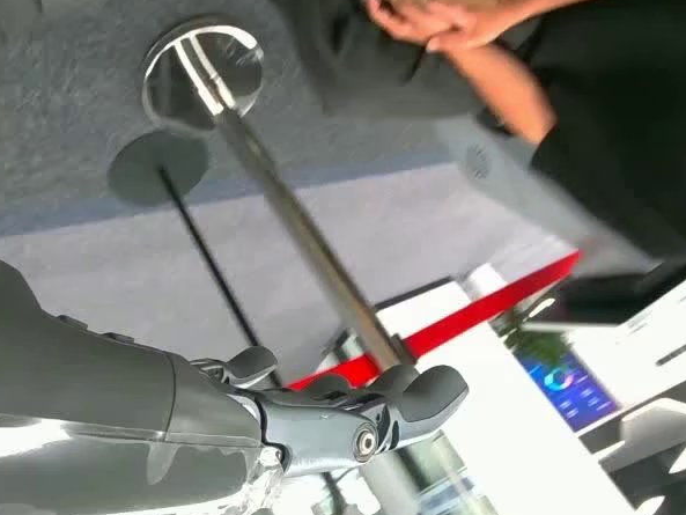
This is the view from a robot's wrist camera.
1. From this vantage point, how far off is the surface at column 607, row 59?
Seen from the camera, the surface at column 607, row 59 lies at a depth of 0.697 m.
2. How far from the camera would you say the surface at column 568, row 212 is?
The surface at column 568, row 212 appears at a camera distance of 1.110 m.
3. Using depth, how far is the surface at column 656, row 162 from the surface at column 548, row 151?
The 3D distance between the surface at column 656, row 162 and the surface at column 548, row 151 comes to 0.164 m.
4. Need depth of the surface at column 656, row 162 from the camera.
The camera's distance to the surface at column 656, row 162 comes out to 0.681 m.
